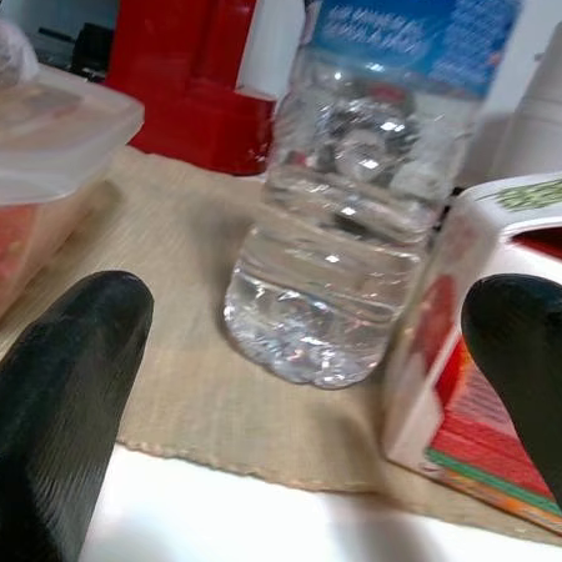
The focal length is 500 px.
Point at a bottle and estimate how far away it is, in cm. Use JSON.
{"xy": [405, 40], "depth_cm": 12.3}
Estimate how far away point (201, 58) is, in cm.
38.9
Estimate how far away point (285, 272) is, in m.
0.157
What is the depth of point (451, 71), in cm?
12.7
